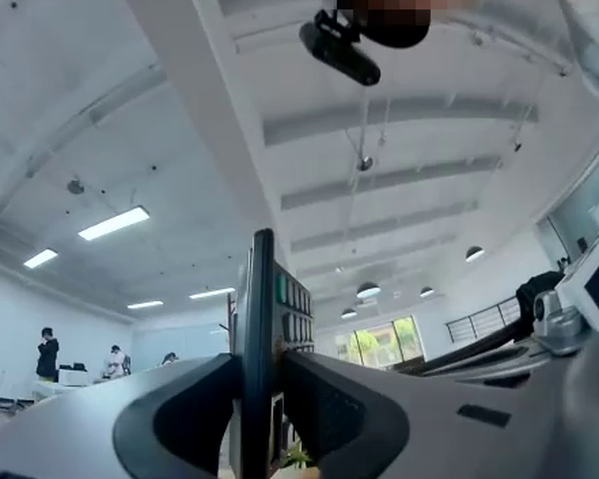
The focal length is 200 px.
Q1. Quick check: how far is point (382,316) from point (235,250), in metres? Tell me briefly.
A1. About 6.01 metres, straight-line.

Q2. Quick check: how far is point (417,163) from point (317,228), in metres? Tell me briefly.
A2. About 2.55 metres, straight-line.

Q3. Quick check: how far is point (318,208) from point (380,219), in metres? Tell me briefly.
A3. About 1.88 metres, straight-line.

Q4. Pick the nearer of point (380,219) and point (382,316). Answer in a sentence.
A4. Point (380,219) is in front.

Q5. What's the distance to point (417,163) from the camera position, in metres? Tell me briefly.
A5. Roughly 3.91 metres from the viewpoint.

Q6. Estimate the camera's range to point (235,250). Use metres. Tell me briefly.
A6. Approximately 4.79 metres.

